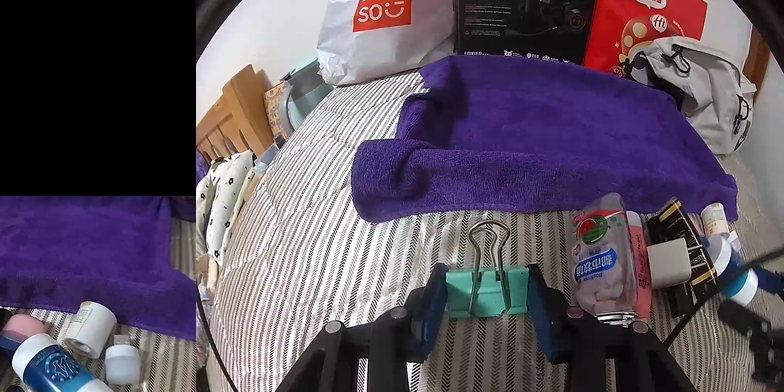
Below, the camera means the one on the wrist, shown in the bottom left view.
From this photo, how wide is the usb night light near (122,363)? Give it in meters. 0.024 meters
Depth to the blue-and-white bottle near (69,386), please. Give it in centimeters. 11.1 centimeters
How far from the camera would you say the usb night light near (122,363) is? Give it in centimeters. 13.6 centimeters
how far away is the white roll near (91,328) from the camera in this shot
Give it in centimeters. 14.3 centimeters
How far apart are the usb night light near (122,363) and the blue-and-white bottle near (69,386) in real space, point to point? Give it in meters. 0.040 meters
